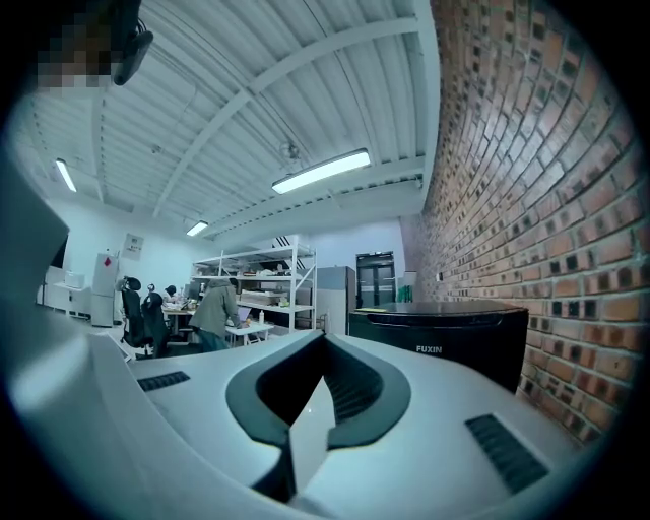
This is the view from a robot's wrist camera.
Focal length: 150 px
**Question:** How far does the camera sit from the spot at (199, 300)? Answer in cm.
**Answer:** About 283.9 cm

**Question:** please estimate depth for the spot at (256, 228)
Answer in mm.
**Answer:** About 3488 mm

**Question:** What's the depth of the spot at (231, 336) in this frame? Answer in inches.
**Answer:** About 83.8 in

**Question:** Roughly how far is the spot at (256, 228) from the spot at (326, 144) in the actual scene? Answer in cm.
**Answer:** About 255.9 cm

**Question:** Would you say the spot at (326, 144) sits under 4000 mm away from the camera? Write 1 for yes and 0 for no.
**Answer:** 1

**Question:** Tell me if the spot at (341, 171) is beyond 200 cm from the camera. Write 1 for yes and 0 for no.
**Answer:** 0

